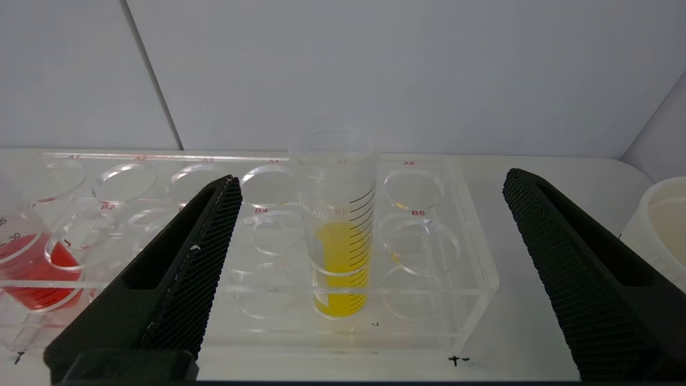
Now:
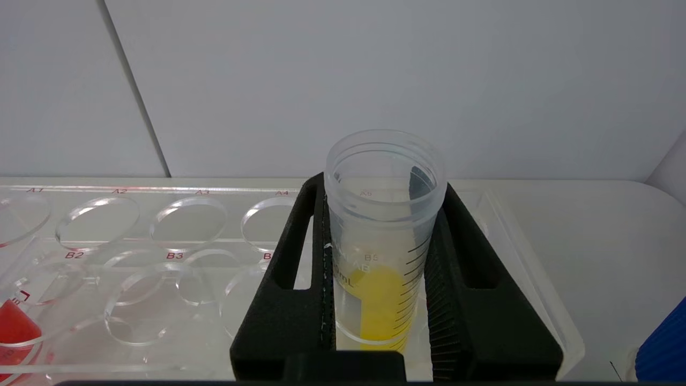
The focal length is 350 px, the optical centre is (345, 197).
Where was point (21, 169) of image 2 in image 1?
[60, 138]
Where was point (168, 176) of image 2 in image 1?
[181, 149]
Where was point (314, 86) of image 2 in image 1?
[304, 68]
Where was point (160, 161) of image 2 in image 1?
[174, 136]
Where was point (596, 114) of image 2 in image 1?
[567, 95]
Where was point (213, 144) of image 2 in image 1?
[219, 119]
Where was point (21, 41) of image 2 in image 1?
[58, 30]
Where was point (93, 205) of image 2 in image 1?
[119, 169]
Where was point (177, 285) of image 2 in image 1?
hidden
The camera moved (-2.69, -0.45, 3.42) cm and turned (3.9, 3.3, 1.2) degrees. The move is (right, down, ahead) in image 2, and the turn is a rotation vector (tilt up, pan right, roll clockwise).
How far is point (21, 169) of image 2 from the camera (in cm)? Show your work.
In image 1: (60, 138)
Lens distortion: small
Without the rotation = (60, 138) rotated by (-3.9, -3.3, -1.2) degrees = (27, 166)
Disparity in x = 27 − 21 = 6 px, too small to triangulate
Estimated depth ≈ 27.3 cm
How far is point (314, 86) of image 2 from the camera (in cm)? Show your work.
In image 1: (304, 68)
Lens distortion: small
Without the rotation = (304, 68) rotated by (-3.9, -3.3, -1.2) degrees = (282, 95)
Disparity in x = 282 − 314 = -32 px
Pixels from centre = 282 − 345 = -63 px
Depth = (focal length × move right − pixels from centre × move ahead) ÷ disparity = (350 × (-2.69) − (-63) × 3.42) ÷ (-32) = (-941.5 − (-215.46)) ÷ (-32) = -726.04 ÷ (-32) = 22.7 cm
